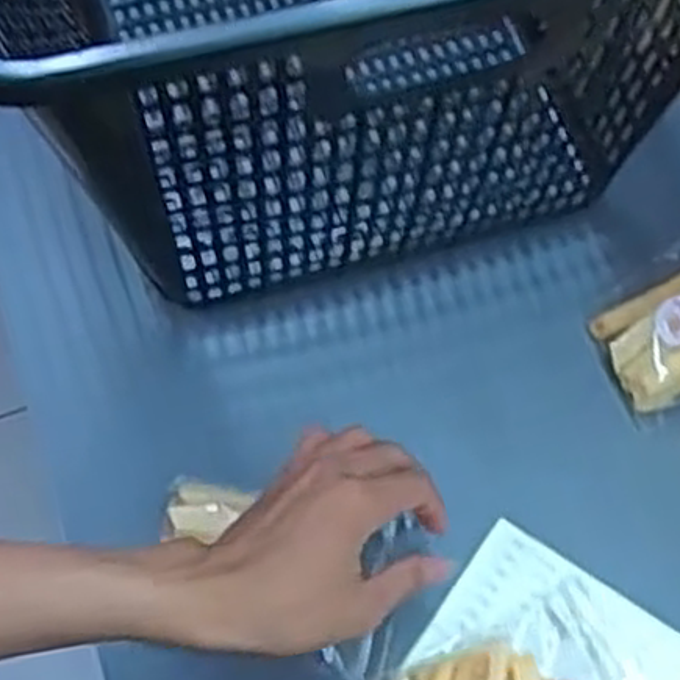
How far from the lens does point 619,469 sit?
2.277ft

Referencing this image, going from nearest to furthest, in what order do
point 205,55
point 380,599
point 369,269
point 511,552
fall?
point 205,55, point 380,599, point 511,552, point 369,269

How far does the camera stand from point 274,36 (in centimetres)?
44.7

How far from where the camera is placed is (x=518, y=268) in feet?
2.47

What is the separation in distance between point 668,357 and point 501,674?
8.24 inches

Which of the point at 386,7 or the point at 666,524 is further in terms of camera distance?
the point at 666,524

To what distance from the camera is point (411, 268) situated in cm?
74.9

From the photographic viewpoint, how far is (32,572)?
0.52 metres

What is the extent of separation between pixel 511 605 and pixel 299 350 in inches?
8.05

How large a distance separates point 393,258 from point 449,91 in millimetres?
204

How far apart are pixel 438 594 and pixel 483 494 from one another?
0.08m

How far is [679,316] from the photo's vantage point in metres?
0.67

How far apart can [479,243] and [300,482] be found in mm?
248

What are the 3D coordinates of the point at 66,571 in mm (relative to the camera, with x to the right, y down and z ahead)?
(-125, 105, 526)

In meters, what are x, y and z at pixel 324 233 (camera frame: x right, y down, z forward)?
(-0.009, -0.065, 0.689)

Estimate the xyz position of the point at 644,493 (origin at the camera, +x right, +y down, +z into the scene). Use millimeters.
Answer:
(185, 92, 686)

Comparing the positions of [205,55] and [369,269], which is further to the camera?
[369,269]

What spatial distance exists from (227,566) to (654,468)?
0.931 feet

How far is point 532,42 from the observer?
1.756 ft

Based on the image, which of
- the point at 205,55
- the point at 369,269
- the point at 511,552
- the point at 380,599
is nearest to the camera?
the point at 205,55

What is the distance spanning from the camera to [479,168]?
623 millimetres

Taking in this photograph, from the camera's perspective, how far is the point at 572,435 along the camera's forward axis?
0.70 metres
